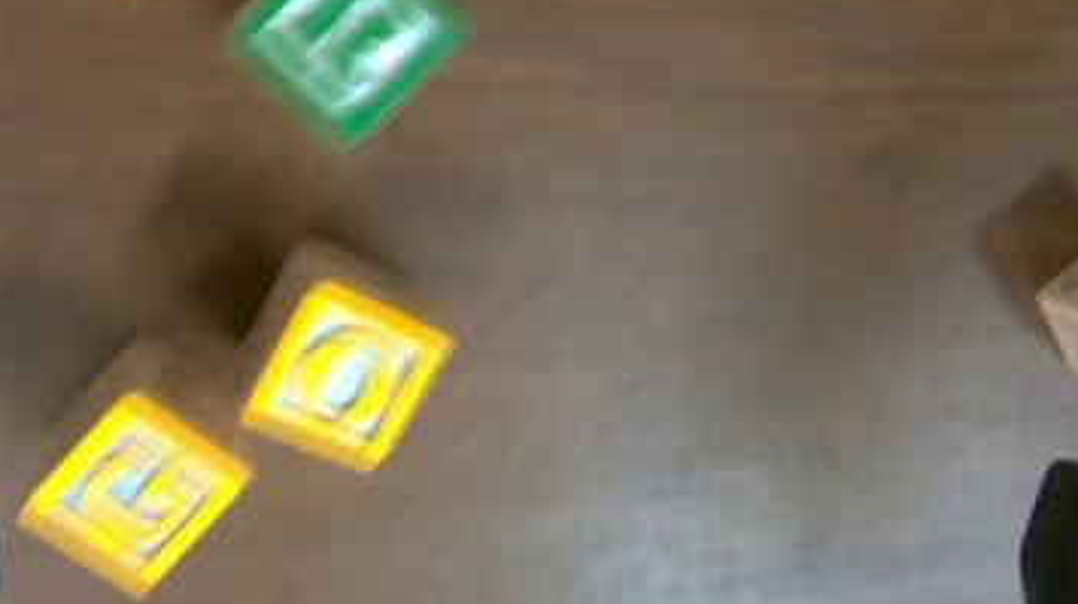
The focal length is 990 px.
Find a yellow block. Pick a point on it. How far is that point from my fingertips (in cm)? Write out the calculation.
Where the fingertips would meet: pixel (469, 541), depth: about 9.5 cm
Yellow block: pixel (144, 484), depth: about 18.8 cm
Forward = object depth - fingertip depth = 18.8 - 9.5 = 9.3 cm
Right of the fingertips: about -6.3 cm
Down from the fingertips: about 2.2 cm
Straight-line distance = sqrt(forward^2 + right^2 + down^2) = sqrt(9.3^2 + (-6.3)^2 + 2.2^2) = 11.4 cm
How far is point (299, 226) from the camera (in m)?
0.214
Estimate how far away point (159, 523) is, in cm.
19.0
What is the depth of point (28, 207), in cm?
20.0
